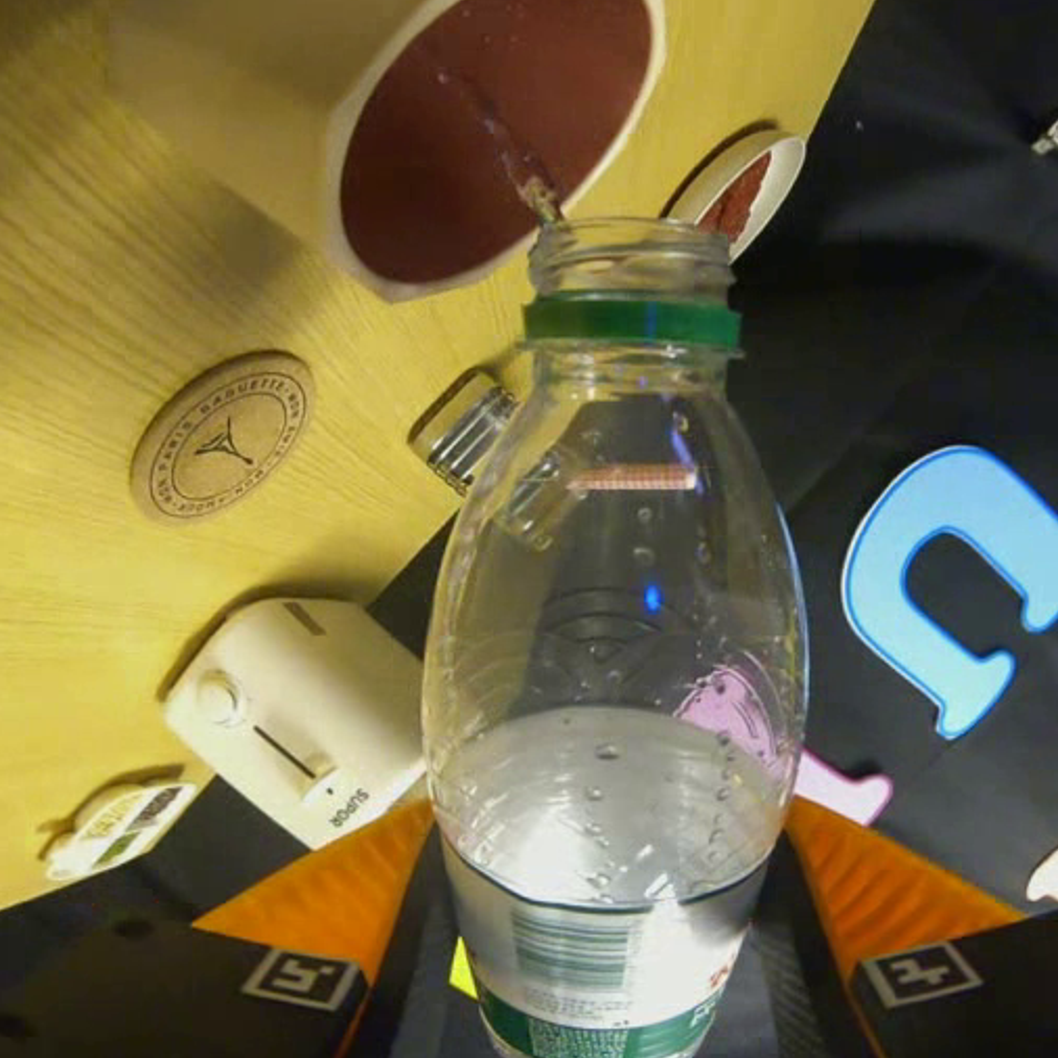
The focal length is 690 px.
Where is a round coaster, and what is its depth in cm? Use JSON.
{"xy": [222, 440], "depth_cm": 26.3}
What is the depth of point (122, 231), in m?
0.152
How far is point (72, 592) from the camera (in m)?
0.230
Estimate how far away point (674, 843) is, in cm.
8.9
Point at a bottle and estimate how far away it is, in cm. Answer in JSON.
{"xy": [615, 611], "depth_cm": 8.9}
